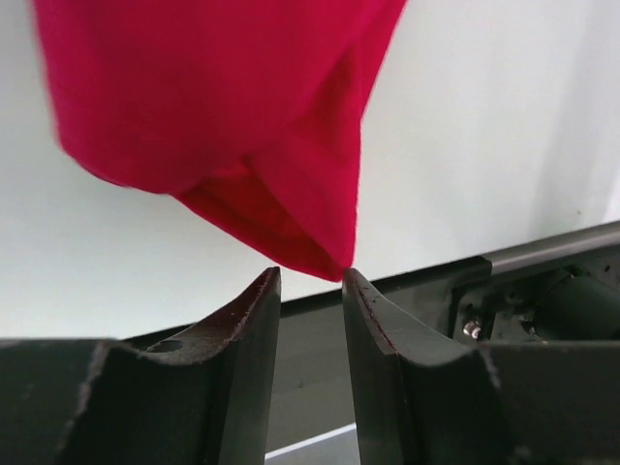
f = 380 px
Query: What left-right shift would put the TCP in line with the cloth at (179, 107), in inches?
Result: Left by 1.7 inches
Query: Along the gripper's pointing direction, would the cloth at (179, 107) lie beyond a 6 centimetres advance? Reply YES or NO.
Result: NO
